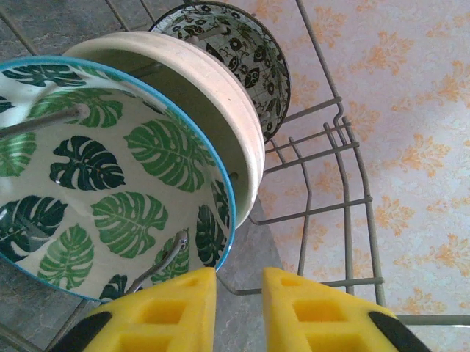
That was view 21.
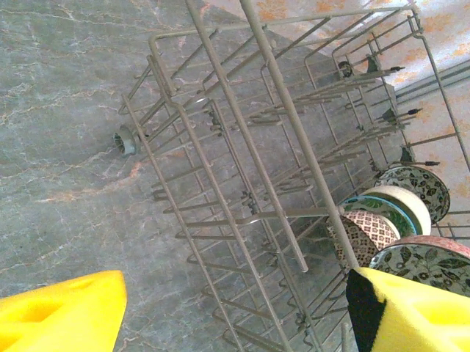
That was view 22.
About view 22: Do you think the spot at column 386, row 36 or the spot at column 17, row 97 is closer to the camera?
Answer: spot at column 17, row 97
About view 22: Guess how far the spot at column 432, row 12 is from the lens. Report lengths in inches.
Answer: 19.5
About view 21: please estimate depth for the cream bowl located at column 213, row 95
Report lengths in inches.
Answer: 4.0
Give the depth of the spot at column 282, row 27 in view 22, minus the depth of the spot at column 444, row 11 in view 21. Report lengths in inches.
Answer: 6.7
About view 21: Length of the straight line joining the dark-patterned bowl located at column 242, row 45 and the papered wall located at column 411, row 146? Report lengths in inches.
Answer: 11.2
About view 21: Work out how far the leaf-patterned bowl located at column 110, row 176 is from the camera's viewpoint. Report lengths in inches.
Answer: 6.5
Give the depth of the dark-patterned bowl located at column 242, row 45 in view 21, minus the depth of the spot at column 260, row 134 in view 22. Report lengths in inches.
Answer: -9.0
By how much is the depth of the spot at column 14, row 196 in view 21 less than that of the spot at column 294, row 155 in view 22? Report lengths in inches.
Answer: 13.5
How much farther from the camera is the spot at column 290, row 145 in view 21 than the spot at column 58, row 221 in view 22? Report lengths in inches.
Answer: 6.2
